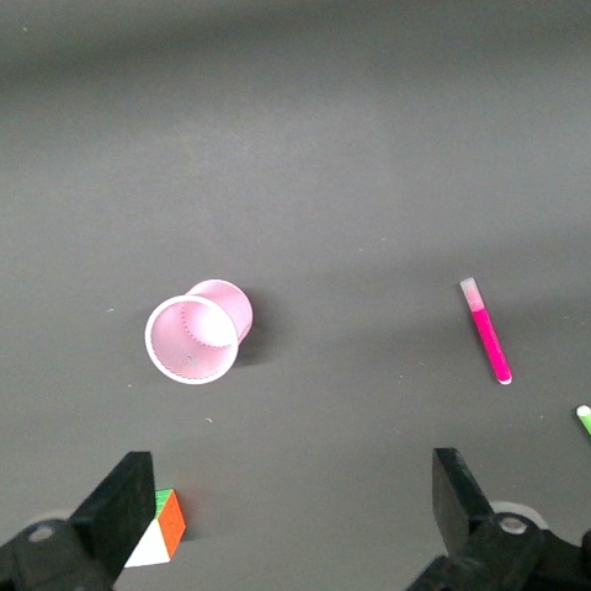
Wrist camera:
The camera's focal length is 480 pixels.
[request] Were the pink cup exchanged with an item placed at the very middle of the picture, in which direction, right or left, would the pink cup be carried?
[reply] right
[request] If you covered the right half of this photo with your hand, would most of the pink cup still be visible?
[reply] yes
